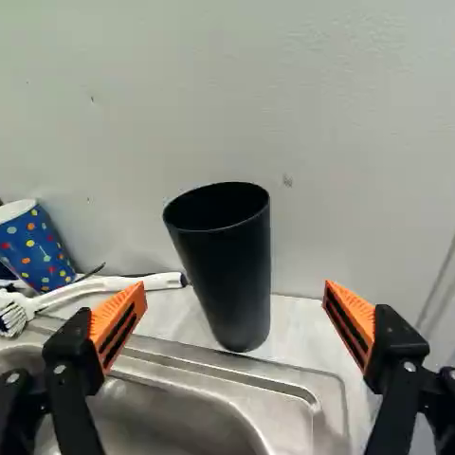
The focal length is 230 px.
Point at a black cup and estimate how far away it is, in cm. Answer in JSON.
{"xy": [237, 280], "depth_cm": 18.4}
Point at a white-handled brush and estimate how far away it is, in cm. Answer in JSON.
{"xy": [8, 312], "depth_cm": 29.8}
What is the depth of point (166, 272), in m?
0.358
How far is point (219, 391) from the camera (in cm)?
22.3
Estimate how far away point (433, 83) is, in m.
0.159
